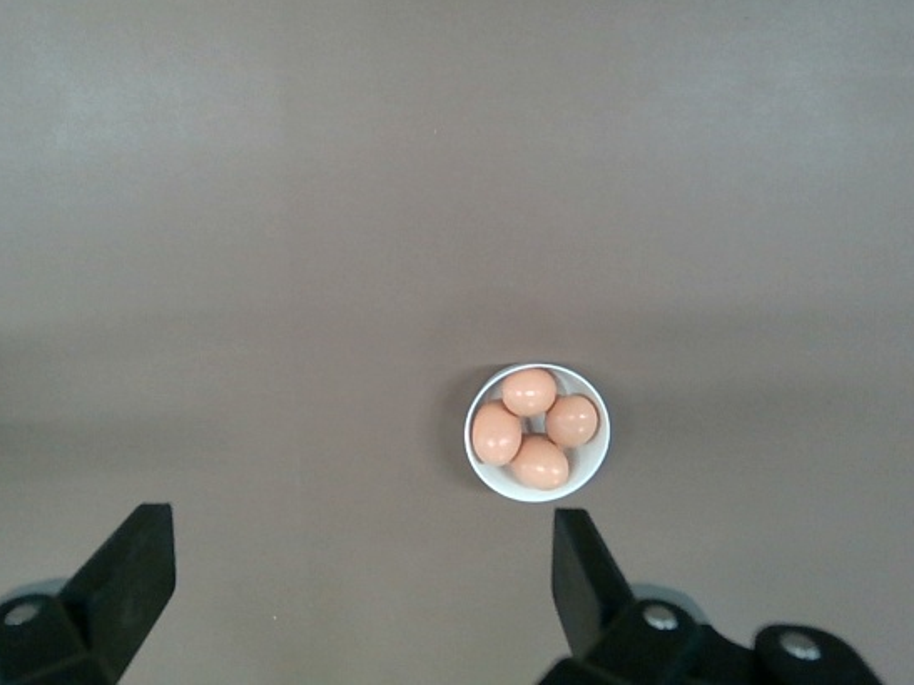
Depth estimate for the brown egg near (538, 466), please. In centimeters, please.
51.7 cm

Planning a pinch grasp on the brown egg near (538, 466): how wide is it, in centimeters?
4.4 cm

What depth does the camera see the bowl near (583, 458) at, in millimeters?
534 mm

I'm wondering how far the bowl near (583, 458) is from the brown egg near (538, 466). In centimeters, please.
4.4 cm

